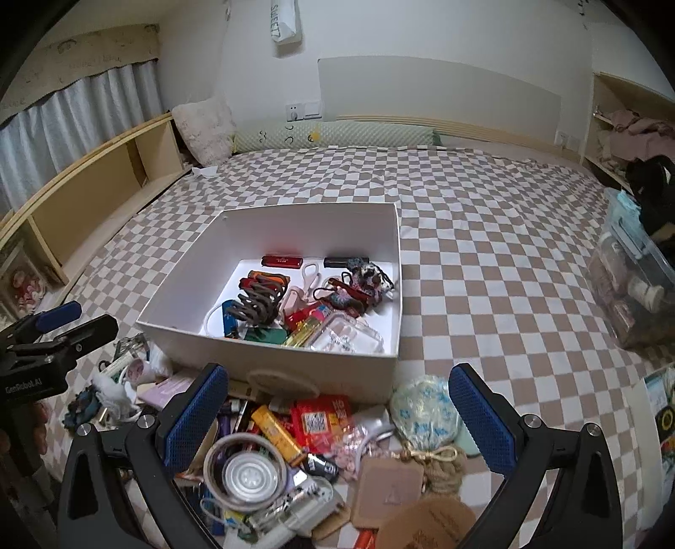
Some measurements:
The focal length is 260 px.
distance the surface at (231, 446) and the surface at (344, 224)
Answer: 35.5 cm
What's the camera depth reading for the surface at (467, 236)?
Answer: 49.2 cm
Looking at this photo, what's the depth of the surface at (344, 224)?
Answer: 41.5 cm
